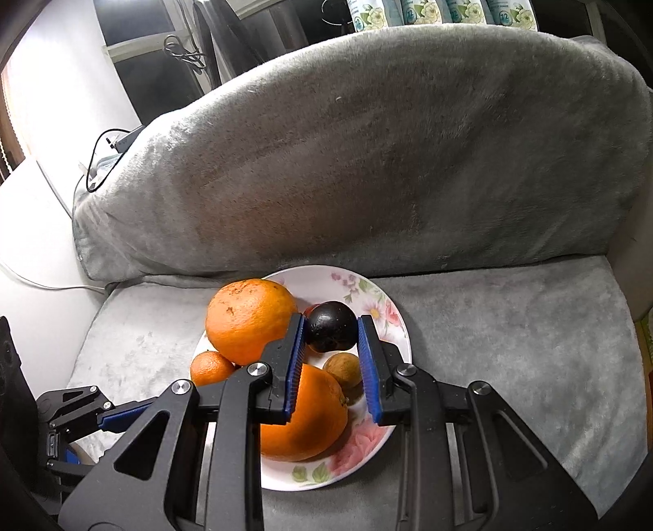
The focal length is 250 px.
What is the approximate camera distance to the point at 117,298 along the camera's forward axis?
370 mm

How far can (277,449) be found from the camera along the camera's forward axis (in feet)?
0.327

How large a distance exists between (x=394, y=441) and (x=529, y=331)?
125 mm

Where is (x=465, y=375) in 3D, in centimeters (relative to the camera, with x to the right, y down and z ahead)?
(9.4, 8.0, 13.9)

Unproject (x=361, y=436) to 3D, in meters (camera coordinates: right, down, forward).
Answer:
(0.019, 0.104, 0.118)

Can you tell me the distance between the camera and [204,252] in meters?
0.239

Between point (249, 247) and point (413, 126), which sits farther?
point (249, 247)

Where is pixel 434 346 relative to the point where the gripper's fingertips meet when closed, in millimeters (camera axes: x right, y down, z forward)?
(76, 28, 34)

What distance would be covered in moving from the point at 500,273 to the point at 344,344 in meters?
0.156

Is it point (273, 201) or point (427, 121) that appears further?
point (273, 201)

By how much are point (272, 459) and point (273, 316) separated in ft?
0.303

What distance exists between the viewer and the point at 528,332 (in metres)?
0.137

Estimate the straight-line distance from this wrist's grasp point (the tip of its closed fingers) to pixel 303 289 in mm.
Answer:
89

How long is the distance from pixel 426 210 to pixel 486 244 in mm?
61

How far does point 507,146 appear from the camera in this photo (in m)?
0.117

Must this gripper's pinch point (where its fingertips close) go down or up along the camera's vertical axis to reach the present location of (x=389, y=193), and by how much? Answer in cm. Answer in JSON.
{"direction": "up", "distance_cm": 8.0}

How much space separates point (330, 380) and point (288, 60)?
0.625ft

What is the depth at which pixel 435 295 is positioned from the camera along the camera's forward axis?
0.191 m

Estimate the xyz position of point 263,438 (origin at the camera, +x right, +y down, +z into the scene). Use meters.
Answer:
(-0.033, 0.092, 0.101)

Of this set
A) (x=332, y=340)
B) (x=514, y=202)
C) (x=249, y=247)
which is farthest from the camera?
(x=249, y=247)

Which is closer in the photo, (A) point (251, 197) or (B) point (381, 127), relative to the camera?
(B) point (381, 127)

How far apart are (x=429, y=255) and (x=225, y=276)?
0.743 ft

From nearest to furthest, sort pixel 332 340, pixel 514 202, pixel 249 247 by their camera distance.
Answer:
pixel 332 340 → pixel 514 202 → pixel 249 247

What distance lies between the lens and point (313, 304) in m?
0.209

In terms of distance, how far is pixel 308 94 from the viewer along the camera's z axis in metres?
0.124

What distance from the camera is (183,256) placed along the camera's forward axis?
25.5 cm

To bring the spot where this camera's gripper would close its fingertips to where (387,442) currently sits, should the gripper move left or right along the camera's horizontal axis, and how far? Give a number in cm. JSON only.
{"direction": "right", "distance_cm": 3.7}
